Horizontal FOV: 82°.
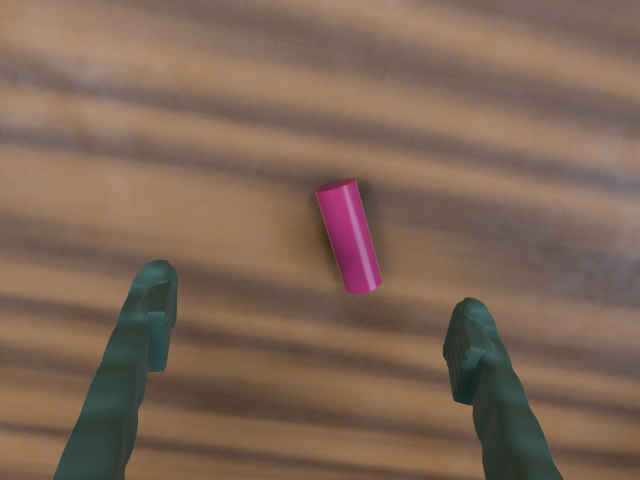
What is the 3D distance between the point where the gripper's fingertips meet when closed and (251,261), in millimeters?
95

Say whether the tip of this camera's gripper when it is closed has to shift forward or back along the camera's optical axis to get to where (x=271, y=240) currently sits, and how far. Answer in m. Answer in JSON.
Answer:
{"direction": "forward", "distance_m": 0.077}

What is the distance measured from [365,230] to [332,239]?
2.1 cm

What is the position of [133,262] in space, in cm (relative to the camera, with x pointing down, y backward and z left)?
(1.5, -25.3, 12.8)

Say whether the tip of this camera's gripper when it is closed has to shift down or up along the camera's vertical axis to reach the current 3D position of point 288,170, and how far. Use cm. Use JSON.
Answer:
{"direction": "up", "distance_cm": 7.7}

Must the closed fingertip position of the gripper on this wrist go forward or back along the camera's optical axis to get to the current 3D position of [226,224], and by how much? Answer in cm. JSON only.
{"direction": "forward", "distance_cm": 7.3}

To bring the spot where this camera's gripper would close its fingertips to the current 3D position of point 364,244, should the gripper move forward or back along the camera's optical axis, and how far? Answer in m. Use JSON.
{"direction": "forward", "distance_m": 0.055}

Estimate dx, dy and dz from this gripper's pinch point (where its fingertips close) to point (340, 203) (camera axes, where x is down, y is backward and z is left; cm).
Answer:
(-5.4, -4.5, -1.4)

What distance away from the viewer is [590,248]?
260 millimetres

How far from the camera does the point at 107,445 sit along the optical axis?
0.079 metres

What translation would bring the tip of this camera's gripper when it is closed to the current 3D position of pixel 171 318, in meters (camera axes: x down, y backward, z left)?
(0.000, 0.018, 0.060)

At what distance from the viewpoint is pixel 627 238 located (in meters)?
0.258

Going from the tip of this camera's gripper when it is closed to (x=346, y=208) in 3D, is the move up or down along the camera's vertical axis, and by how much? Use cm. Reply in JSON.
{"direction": "up", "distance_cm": 5.1}

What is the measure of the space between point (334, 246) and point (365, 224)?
0.024 m

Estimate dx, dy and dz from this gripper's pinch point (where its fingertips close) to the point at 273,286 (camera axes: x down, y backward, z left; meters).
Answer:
(0.000, -0.088, 0.031)

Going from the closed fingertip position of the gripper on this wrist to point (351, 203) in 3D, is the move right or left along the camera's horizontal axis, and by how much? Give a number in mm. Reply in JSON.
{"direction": "right", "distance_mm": 21}

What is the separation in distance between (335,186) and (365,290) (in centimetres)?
6.9

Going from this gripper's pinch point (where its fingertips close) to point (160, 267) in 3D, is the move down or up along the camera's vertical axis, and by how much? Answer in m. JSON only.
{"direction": "up", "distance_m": 0.021}

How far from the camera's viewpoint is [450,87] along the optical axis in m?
0.224

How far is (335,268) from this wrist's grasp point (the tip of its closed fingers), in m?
0.087
